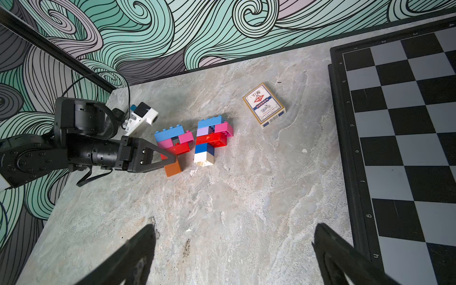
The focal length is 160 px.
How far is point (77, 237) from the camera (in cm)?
44.6
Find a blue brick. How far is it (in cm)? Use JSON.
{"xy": [173, 133], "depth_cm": 38.5}
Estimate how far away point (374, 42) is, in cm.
27.6
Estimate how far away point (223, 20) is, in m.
0.41
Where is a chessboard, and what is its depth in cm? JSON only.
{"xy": [393, 75], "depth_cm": 24.6}
